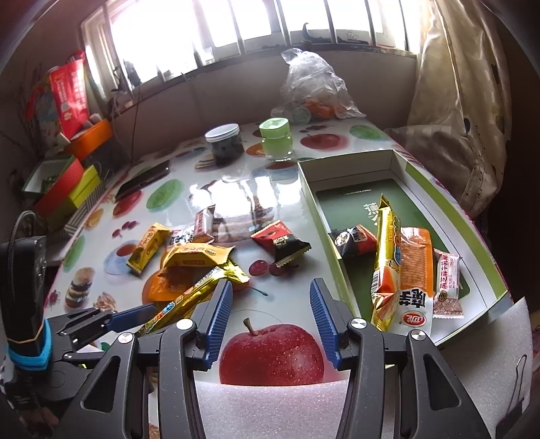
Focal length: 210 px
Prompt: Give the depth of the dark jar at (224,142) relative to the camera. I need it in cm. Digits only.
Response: 37.2

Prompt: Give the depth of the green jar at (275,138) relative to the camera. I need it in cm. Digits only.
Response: 32.8

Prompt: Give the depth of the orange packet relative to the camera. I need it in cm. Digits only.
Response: 14.9

